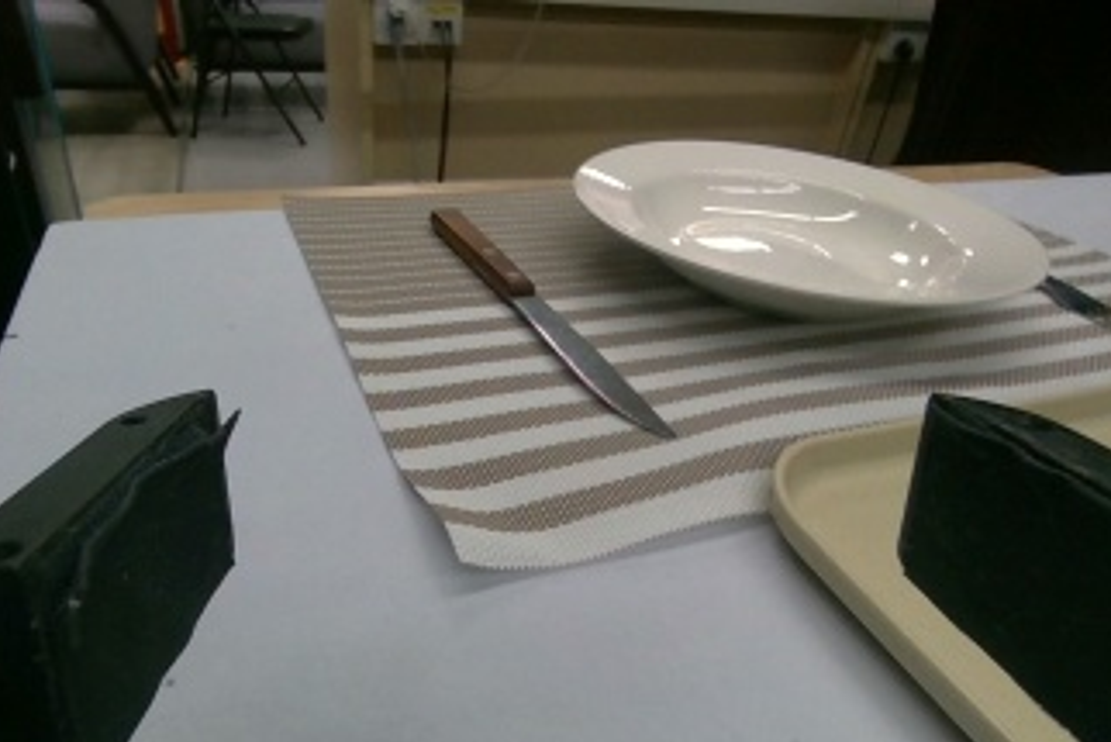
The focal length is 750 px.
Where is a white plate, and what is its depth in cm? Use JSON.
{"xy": [809, 232], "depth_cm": 40.3}
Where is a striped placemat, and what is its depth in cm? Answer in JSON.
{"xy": [553, 488], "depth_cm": 21.9}
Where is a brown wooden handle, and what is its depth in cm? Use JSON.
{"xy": [453, 226], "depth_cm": 37.1}
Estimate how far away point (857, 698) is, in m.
0.169
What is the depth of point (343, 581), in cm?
18.6
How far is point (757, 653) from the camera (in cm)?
17.8
